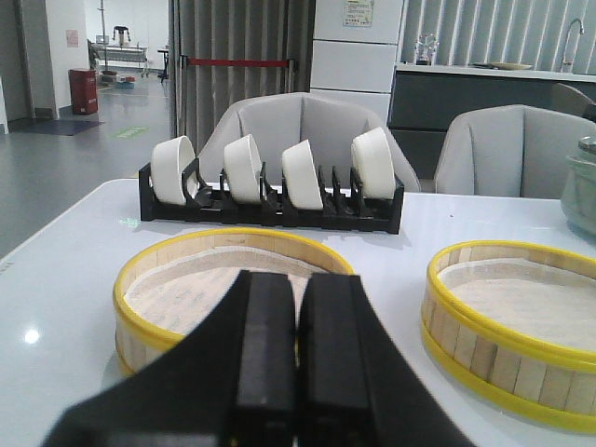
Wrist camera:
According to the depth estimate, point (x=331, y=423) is 7 cm from the camera.
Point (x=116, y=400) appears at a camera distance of 7 cm.
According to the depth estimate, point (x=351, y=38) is 292 cm from the camera.
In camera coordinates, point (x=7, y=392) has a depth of 35 cm.
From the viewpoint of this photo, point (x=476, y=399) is 38 cm away.
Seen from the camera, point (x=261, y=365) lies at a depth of 8 cm.
